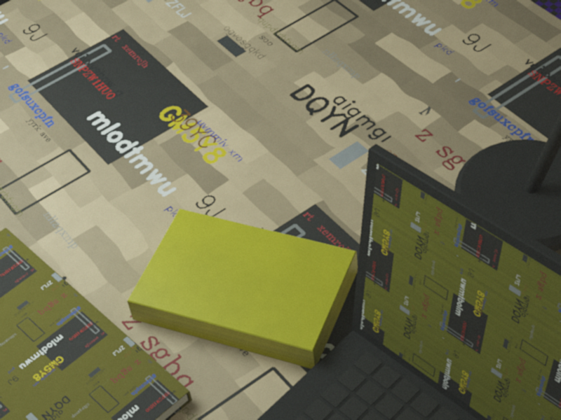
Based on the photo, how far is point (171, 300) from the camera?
3.195 feet

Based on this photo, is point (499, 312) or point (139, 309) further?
point (139, 309)

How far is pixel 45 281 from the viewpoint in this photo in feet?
3.333

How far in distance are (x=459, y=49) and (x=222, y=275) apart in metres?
0.365

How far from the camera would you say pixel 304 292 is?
96.7 centimetres

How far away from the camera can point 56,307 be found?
0.996 m

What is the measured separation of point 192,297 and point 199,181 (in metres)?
0.156

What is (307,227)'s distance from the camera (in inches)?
41.26

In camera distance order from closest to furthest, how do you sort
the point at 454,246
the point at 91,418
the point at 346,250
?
the point at 454,246, the point at 91,418, the point at 346,250

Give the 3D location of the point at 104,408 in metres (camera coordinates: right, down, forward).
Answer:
(-0.136, 0.154, 0.927)

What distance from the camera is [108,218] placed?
1076mm

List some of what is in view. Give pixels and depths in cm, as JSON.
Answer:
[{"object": "box", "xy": [245, 288], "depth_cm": 97.6}]

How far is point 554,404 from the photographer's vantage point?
82.0 cm

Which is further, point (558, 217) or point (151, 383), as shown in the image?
point (558, 217)

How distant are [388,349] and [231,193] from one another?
0.759ft

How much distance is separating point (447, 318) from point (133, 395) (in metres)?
0.254

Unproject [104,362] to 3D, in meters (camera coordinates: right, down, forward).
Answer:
(-0.141, 0.122, 0.956)

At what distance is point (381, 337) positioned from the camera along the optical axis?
933 mm
